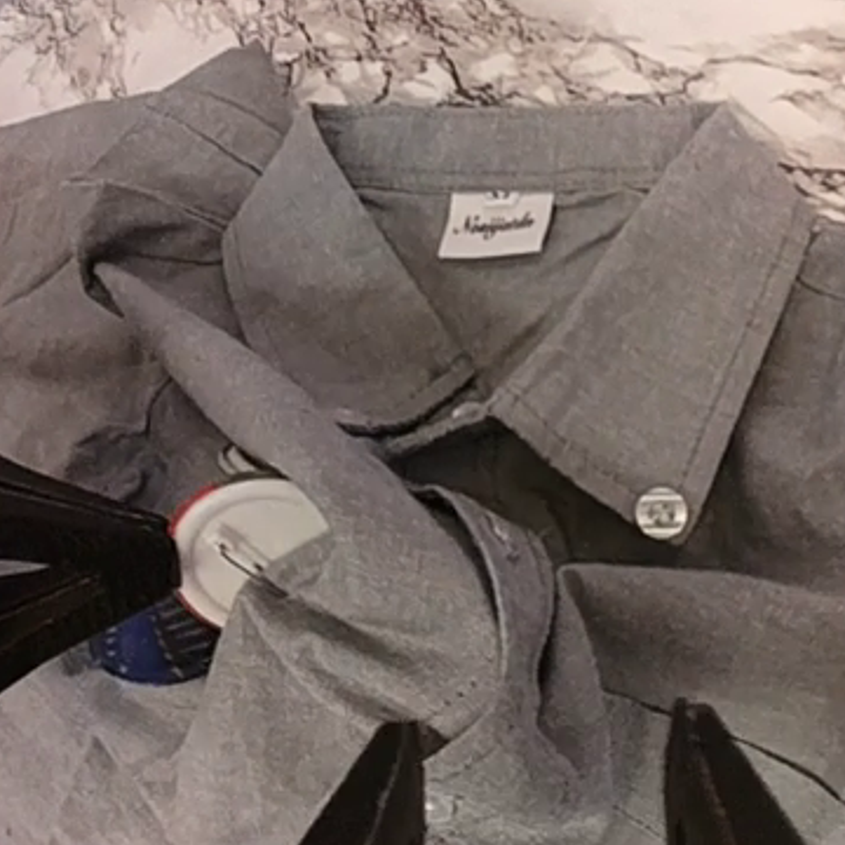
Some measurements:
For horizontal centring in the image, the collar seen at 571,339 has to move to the left.
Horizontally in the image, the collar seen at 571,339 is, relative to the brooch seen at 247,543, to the right.
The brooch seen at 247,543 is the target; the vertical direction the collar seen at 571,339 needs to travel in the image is down.
